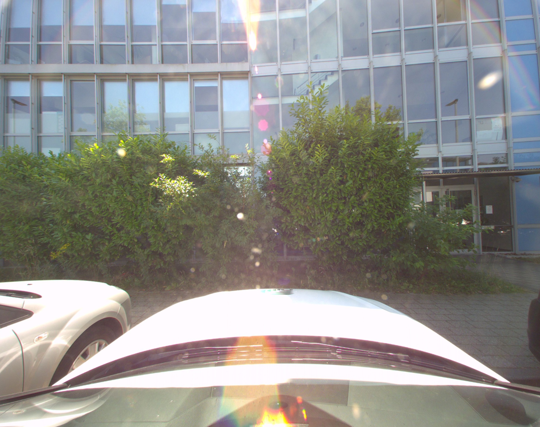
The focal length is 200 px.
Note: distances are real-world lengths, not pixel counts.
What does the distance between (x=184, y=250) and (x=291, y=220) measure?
2321 millimetres

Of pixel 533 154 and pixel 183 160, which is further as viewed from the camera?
pixel 533 154

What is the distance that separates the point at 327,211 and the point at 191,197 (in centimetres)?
246

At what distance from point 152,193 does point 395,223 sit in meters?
4.72

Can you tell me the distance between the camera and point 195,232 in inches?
176

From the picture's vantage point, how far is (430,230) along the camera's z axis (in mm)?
3841

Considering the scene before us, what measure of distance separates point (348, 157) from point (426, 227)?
87.1 inches

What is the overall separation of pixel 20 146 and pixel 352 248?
7764 mm

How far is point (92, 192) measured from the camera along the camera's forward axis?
391cm

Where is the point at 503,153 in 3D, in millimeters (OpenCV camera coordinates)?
(8608, -2171, 7573)

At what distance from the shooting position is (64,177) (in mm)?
4229

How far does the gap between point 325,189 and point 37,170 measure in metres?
6.50

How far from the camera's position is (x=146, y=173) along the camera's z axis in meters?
4.06

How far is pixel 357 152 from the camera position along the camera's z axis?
3.77 m

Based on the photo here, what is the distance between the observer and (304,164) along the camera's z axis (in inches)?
155

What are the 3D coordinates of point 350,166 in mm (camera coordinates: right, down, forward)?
(1382, -822, 3663)

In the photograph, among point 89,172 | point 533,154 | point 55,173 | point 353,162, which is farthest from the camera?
point 533,154

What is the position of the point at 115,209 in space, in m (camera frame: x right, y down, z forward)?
(-3.07, -0.06, 3.92)

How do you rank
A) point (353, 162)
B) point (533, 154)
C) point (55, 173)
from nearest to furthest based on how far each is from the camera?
point (353, 162)
point (55, 173)
point (533, 154)

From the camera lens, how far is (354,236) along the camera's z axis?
13.2ft

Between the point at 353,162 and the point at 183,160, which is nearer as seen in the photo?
the point at 353,162

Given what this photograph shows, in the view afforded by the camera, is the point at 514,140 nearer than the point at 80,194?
No

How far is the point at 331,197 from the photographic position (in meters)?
3.67
